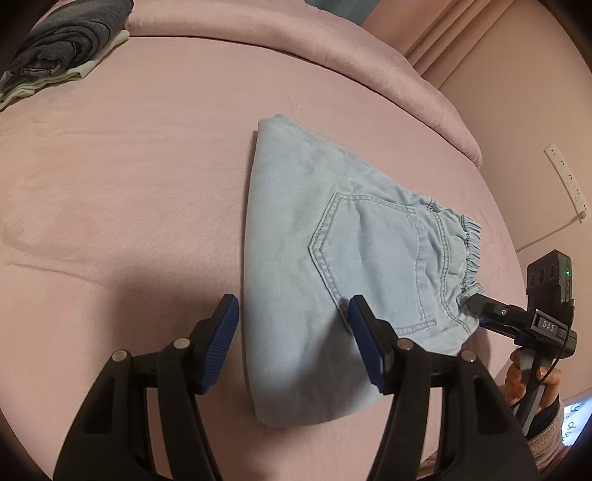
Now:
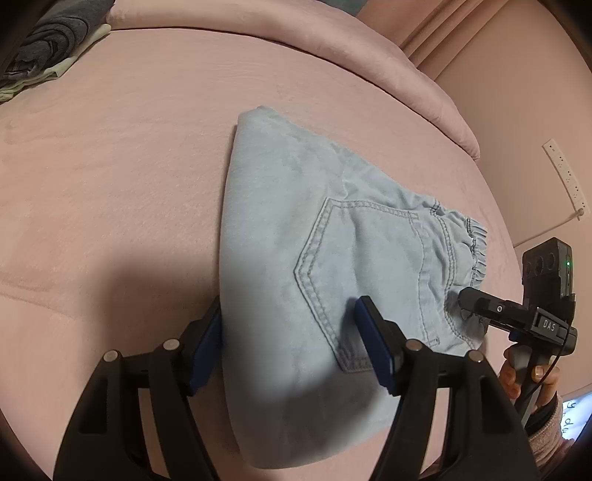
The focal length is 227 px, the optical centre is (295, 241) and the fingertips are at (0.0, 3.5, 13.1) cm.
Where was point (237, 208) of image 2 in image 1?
[261, 197]
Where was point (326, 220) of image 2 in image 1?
[334, 209]
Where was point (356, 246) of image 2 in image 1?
[360, 231]
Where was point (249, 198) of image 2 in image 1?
[271, 189]
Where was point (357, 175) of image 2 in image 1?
[360, 175]
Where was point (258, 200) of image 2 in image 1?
[278, 191]
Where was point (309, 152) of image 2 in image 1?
[319, 155]
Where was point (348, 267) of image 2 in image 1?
[354, 248]
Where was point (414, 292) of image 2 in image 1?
[411, 275]
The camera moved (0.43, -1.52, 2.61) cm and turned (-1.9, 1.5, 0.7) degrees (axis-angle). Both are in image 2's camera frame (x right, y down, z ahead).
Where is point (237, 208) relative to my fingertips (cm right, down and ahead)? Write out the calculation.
In image 1: (261, 197)
Lens distortion: small
Without the rotation = (261, 197) rotated by (1.9, -1.5, -0.7) degrees = (254, 189)
Parallax in y = 189 − 208 = -19 px
Pixels from centre = 189 − 241 = -52 px
Depth = (focal length × move down − pixels from centre × move ahead) / parallax = (227 × (-1.52) − (-52) × 2.61) / (-19) = (-345.04 − (-135.72)) / (-19) = -209.32 / (-19) = 11.0 cm
Right of the camera = (x − centre x) × depth / focal length = (237 − 295) × 11.0 / 227 = -2.8 cm
Down from the camera = (y − centre y) × depth / focal length = (208 − 241) × 11.0 / 227 = -1.6 cm
From the fingertips = (right, down, depth) − fingertips = (-2.8, -1.6, 11.0) − (0.0, 3.5, 13.1) = (-2.8, -5.1, -2.1) cm
Is that point where the fingertips would close? no
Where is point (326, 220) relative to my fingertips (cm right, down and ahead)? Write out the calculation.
In image 1: (334, 209)
Lens distortion: small
Without the rotation = (334, 209) rotated by (1.9, -1.5, -0.7) degrees = (328, 201)
Parallax in y = 201 − 220 = -19 px
Pixels from centre = 201 − 241 = -40 px
Depth = (focal length × move down − pixels from centre × move ahead) / parallax = (227 × (-1.52) − (-40) × 2.61) / (-19) = (-345.04 − (-104.4)) / (-19) = -240.64 / (-19) = 12.7 cm
Right of the camera = (x − centre x) × depth / focal length = (326 − 295) × 12.7 / 227 = 1.7 cm
Down from the camera = (y − centre y) × depth / focal length = (220 − 241) × 12.7 / 227 = -1.2 cm
From the fingertips = (right, down, depth) − fingertips = (1.7, -1.2, 12.7) − (0.0, 3.5, 13.1) = (1.7, -4.7, -0.4) cm
Is that point where the fingertips would close? no
